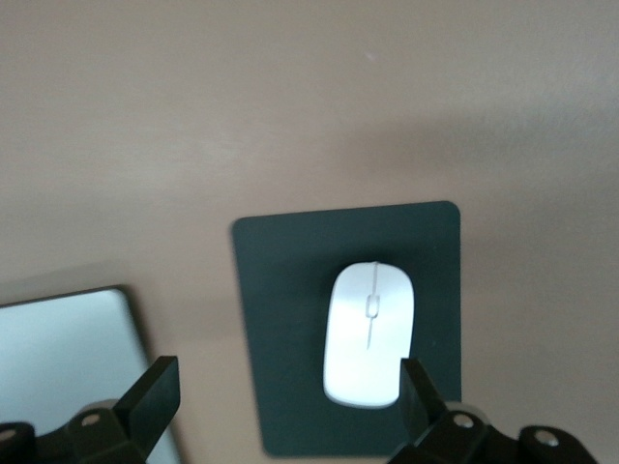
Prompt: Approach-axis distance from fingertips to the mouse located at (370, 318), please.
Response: About 9.2 centimeters.

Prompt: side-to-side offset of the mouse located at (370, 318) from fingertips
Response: Right 5.0 centimeters.

